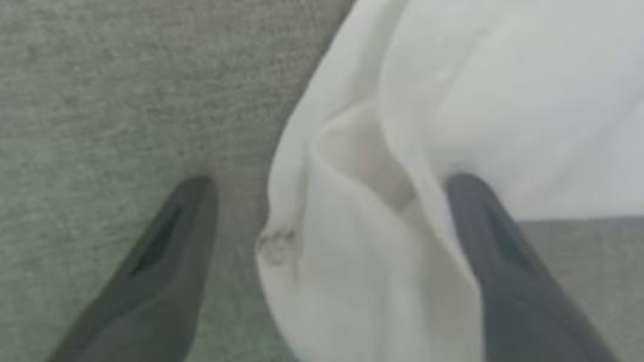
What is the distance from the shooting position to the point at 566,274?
0.122 m

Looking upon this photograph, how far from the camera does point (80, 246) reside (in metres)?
0.103

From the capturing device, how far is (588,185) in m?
0.113

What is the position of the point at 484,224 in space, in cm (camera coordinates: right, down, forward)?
(2.5, 0.7, 8.9)

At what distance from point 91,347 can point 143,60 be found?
0.050 m

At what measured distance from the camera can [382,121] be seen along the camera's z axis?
10.3cm

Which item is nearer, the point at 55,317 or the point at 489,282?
the point at 489,282

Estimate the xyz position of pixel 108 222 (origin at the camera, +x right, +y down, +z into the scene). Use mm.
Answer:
(-37, 7, 103)

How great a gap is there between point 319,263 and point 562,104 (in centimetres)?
5.3

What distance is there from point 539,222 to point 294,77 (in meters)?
0.058

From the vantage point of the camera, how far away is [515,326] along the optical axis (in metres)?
0.077

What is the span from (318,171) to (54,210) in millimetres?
45

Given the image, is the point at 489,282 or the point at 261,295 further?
the point at 261,295

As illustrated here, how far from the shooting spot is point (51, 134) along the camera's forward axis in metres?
0.099

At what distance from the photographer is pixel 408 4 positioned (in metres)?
0.103

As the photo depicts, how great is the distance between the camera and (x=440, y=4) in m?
0.104

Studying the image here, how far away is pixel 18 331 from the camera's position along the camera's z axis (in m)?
0.104

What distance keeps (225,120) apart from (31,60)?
3.3 centimetres

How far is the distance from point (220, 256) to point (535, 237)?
6.3cm

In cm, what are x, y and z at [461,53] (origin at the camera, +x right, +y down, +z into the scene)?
(2.6, -2.4, 10.6)
